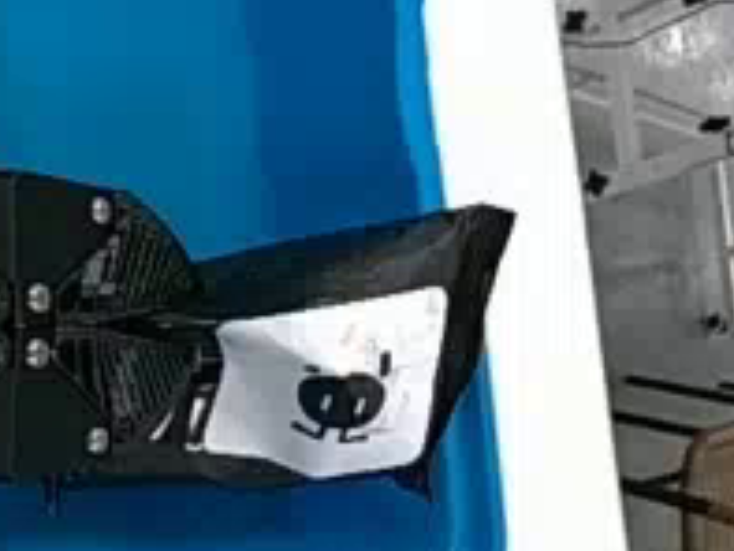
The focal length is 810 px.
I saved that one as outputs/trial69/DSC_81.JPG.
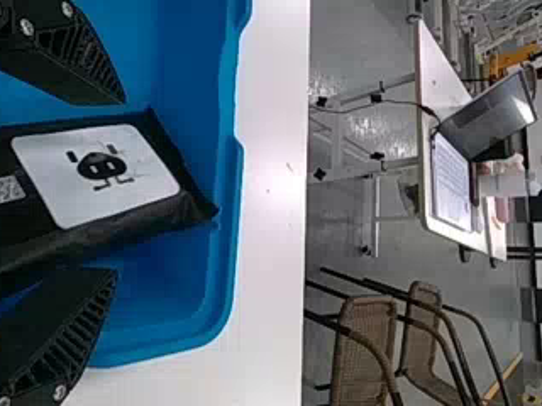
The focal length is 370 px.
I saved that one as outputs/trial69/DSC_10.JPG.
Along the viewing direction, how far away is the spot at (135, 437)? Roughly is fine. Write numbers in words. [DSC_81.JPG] Seven inches.
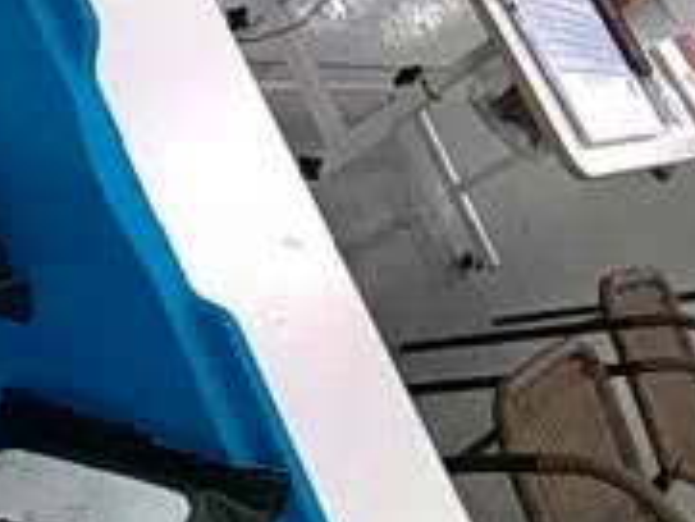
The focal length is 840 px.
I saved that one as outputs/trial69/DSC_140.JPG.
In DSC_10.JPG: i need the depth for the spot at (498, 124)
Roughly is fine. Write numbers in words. Forty-one inches.
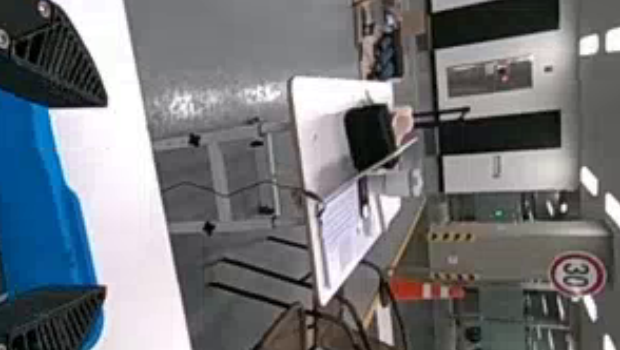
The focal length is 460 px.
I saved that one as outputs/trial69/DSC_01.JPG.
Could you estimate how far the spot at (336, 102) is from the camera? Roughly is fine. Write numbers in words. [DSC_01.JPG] Fifty-six inches.
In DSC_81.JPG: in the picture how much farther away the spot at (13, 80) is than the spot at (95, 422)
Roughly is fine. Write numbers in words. Three inches.
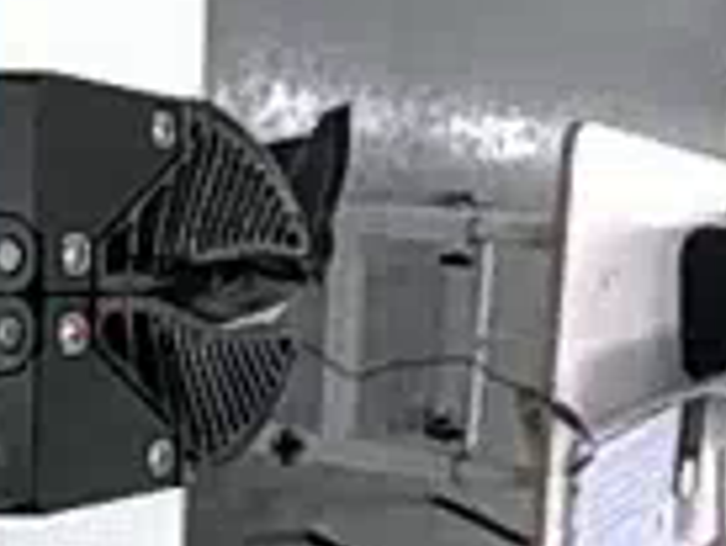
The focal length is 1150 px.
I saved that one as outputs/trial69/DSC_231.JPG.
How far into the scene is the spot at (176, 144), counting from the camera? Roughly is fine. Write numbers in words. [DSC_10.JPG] Ten inches.
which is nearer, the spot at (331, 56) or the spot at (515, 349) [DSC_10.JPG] The spot at (331, 56).
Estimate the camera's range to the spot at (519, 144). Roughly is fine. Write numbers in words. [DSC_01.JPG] Three hundred seventy-five inches.
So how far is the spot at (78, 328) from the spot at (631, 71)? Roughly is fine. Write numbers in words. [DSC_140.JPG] Fifty inches.
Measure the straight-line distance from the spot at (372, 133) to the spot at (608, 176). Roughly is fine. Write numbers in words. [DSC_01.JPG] Two hundred eighty-one inches.
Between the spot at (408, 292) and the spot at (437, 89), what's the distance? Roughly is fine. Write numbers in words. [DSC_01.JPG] Two hundred forty-three inches.
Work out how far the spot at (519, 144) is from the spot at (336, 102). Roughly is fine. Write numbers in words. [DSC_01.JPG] Three hundred fifty-six inches.
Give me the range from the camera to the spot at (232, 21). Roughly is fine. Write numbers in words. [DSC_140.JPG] Fifty-one inches.
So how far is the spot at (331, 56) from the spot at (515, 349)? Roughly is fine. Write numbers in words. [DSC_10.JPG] Two hundred twenty-six inches.
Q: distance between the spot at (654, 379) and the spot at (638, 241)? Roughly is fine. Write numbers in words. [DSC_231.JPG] Eight inches.
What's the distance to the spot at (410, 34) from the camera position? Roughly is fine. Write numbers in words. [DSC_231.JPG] Ninety inches.
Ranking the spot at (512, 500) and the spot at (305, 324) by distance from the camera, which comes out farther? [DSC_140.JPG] The spot at (512, 500).
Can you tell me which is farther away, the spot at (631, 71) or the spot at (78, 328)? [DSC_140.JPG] The spot at (631, 71).
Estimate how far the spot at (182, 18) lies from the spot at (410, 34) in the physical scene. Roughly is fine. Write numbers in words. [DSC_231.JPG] Seventy-one inches.
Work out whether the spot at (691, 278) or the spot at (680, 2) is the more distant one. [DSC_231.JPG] The spot at (680, 2).
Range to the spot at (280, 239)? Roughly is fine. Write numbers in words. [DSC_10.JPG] Fourteen inches.
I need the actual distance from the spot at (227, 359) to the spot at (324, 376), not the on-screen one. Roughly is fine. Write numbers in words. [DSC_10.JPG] Sixty-three inches.
